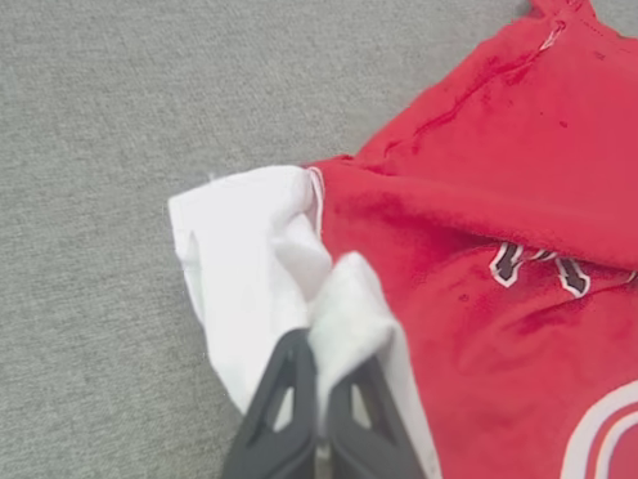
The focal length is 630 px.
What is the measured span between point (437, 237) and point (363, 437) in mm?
177

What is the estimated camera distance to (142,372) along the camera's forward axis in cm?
19.7

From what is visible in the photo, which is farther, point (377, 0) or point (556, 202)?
point (377, 0)

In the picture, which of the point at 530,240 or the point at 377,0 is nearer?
the point at 530,240

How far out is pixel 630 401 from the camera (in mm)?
231

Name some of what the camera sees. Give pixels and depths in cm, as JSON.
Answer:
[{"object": "white sleeve", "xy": [252, 245], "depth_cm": 14.8}]

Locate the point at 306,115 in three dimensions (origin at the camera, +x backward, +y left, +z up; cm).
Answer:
(-28.2, 0.5, 5.4)

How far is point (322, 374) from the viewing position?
0.288ft

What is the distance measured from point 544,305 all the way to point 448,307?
41mm

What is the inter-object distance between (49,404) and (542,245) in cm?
18.3

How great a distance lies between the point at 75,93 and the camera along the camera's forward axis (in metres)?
0.260

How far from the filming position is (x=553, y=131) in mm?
307

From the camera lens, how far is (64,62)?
0.271m

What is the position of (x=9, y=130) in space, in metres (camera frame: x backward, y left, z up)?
(-0.242, 0.115, 0.040)

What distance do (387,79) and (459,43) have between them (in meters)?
0.062

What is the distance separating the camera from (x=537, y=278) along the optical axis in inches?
9.69

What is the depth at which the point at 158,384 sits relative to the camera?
196mm

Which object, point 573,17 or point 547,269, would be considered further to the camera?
point 573,17
